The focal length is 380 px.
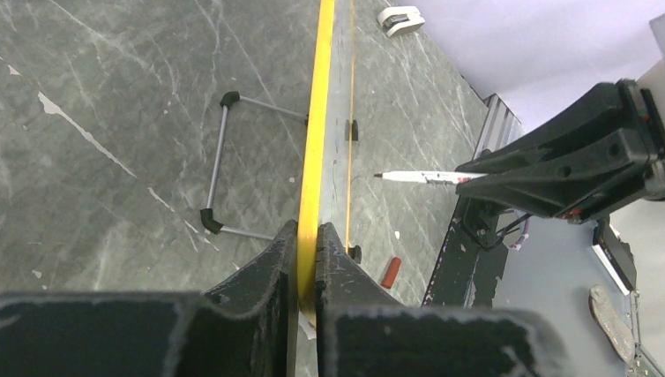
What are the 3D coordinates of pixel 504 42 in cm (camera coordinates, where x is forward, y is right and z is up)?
(73.6, 33.3, 28.3)

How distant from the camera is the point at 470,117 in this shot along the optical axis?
0.717 meters

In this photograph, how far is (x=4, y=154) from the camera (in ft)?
0.892

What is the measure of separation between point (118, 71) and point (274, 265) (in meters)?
0.331

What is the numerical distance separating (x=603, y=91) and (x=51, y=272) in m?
0.395

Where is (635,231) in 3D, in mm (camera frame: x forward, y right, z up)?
(1018, 808, -115)

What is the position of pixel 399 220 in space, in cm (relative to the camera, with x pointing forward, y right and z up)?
(50.1, 8.8, -4.2)

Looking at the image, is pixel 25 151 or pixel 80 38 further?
pixel 80 38

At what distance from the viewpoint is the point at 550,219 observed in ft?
2.485

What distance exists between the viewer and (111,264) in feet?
0.945

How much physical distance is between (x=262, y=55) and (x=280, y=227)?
21.3 centimetres

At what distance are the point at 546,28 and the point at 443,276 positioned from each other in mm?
506

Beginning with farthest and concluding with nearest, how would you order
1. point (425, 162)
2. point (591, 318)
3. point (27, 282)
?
point (591, 318), point (425, 162), point (27, 282)

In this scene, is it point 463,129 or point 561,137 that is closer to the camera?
point 561,137

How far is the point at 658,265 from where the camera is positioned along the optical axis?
1.009m

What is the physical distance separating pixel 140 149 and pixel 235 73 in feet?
0.468

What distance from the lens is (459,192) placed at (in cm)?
31.4

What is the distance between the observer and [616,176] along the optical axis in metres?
0.241

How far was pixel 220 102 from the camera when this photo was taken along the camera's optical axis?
0.394m

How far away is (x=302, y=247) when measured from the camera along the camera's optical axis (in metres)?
0.115

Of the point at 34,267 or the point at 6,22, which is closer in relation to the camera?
the point at 34,267

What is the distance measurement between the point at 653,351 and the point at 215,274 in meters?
1.237

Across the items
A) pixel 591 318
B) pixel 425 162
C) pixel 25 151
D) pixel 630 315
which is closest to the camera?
pixel 25 151
